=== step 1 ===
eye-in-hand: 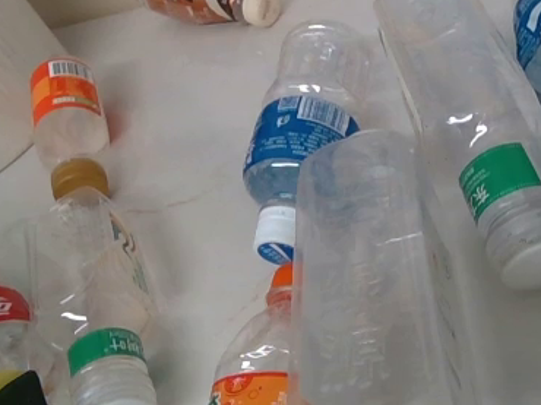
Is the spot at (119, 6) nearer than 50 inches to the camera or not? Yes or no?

yes

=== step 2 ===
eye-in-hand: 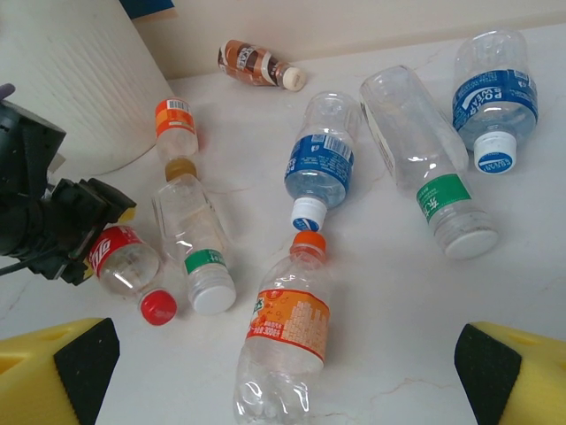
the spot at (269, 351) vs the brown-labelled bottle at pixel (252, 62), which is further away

the brown-labelled bottle at pixel (252, 62)

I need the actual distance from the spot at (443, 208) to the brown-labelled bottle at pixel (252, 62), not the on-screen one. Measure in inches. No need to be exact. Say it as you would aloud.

fifteen inches

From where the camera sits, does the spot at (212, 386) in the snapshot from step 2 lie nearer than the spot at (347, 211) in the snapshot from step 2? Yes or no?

yes

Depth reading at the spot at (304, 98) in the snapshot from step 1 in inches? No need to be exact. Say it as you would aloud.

thirteen inches

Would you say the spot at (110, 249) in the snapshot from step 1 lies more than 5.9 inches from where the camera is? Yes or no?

yes

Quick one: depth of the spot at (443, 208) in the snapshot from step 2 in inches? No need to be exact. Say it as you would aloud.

ten inches

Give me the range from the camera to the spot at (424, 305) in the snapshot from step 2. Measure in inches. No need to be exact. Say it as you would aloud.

ten inches

